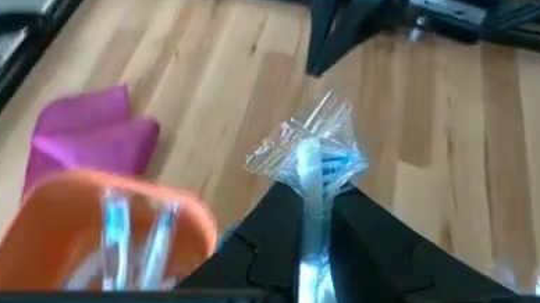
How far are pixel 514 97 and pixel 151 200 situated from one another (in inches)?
16.45

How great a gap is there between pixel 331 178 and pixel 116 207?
0.284m

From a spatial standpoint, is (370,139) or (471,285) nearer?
(471,285)

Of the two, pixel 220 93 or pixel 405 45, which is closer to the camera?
pixel 220 93

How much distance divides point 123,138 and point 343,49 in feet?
0.812

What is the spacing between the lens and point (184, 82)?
0.506m

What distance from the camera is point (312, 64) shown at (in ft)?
0.935

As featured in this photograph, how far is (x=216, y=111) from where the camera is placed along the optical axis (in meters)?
0.486

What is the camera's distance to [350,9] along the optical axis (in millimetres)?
283

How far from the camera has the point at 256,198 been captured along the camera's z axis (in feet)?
1.418

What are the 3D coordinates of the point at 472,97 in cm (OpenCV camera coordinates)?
(23.1, -6.1, 51.0)

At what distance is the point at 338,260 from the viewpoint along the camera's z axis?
3.46 inches

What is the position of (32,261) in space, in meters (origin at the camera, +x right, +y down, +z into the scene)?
(-0.180, 0.084, 0.345)

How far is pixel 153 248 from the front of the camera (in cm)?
34.5

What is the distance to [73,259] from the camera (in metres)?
0.384

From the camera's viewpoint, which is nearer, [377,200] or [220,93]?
[377,200]

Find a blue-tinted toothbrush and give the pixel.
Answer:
(313,159)

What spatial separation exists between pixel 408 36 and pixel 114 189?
40.1 centimetres
